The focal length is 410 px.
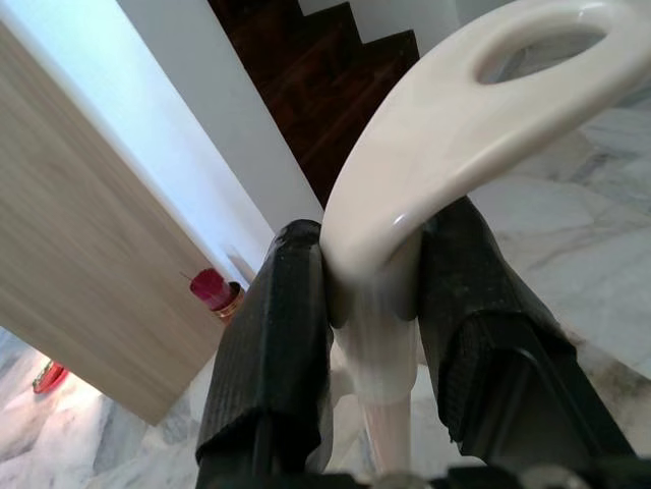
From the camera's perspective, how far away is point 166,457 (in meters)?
1.053

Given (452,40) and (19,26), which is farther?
(19,26)

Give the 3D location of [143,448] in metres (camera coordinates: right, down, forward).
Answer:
(-0.502, 0.571, 1.111)

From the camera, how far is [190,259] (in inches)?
46.32

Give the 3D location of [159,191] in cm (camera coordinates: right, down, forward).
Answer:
(-42.8, -12.2, 103.7)

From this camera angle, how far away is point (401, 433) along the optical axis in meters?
0.137

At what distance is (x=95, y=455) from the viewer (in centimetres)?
117.6

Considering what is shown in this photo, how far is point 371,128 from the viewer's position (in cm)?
7.2

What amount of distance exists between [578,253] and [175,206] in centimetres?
98.2

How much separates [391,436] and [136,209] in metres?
1.062

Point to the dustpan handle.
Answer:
[437,143]

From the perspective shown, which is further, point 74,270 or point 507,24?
point 74,270

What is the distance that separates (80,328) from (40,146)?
0.431m

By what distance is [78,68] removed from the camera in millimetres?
816

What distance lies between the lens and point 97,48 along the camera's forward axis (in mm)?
739

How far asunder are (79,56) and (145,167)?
0.266 meters

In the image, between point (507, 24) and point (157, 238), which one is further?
point (157, 238)

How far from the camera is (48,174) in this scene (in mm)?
907
